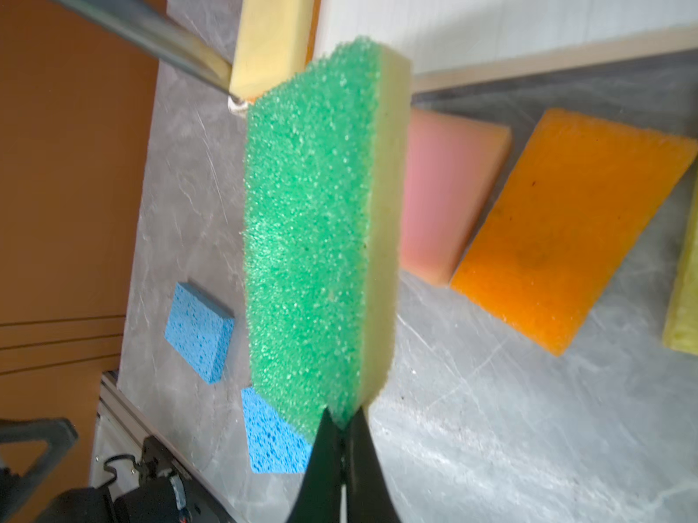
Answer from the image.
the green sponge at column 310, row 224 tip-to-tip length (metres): 0.118
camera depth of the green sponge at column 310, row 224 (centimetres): 9.9
